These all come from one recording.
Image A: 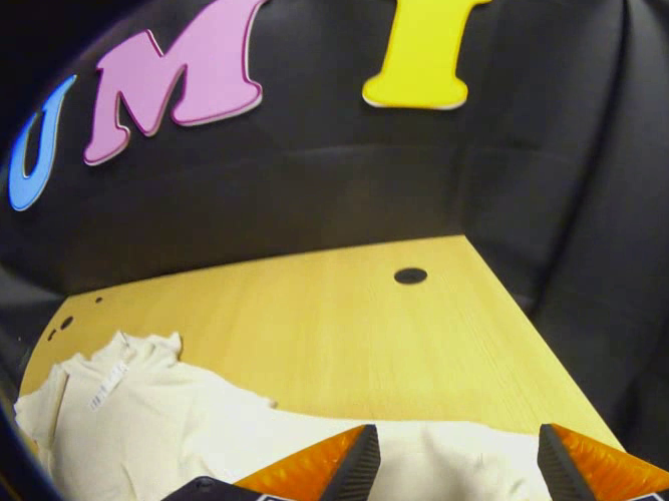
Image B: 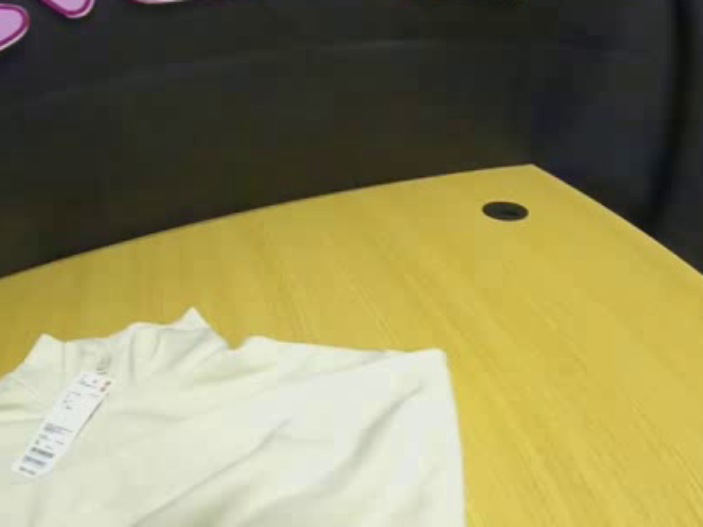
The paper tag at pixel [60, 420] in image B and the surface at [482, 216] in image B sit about 537 millimetres from each other.
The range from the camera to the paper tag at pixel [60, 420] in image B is 387 millimetres.
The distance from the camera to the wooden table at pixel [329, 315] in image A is 451 millimetres.
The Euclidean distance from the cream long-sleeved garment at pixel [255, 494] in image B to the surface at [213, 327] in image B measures 249 millimetres.
